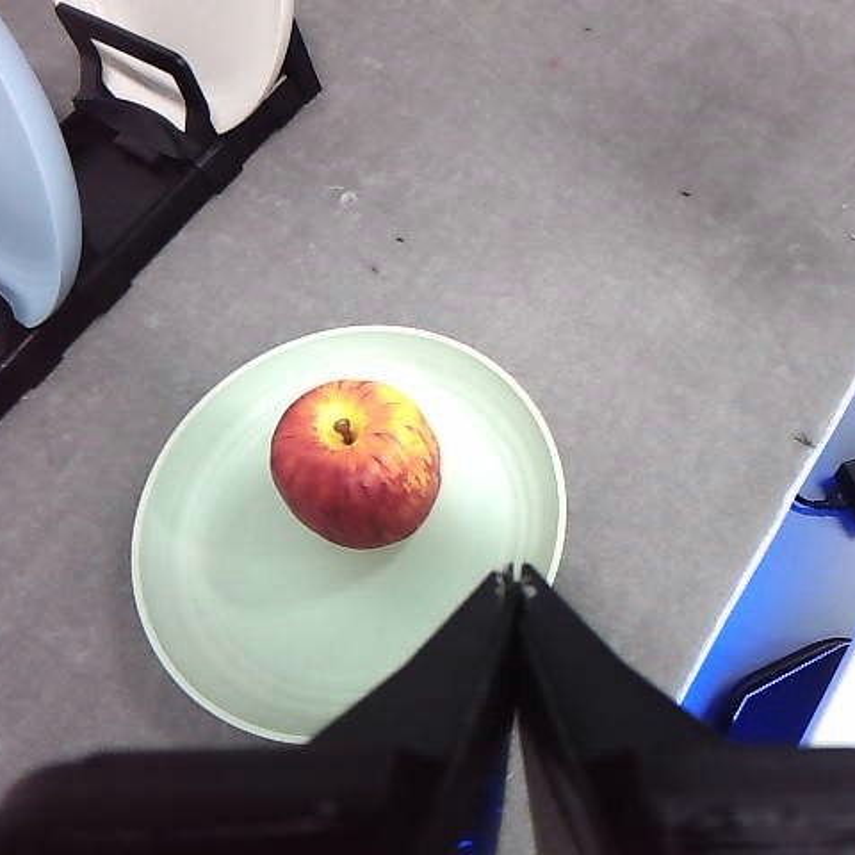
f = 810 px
[request] the apple how wide
Round it.
[reply] It measures about 7 centimeters.
[request] Tell me the distance from the viewpoint to the plate at x=276, y=624. Round it.
[reply] It's 37 centimeters away.
[request] Give me the depth of the apple. Round it.
[reply] That's 33 centimeters.
[request] What distance separates the apple at x=355, y=455 from the plate at x=276, y=624? Round it.
[reply] That's roughly 10 centimeters.
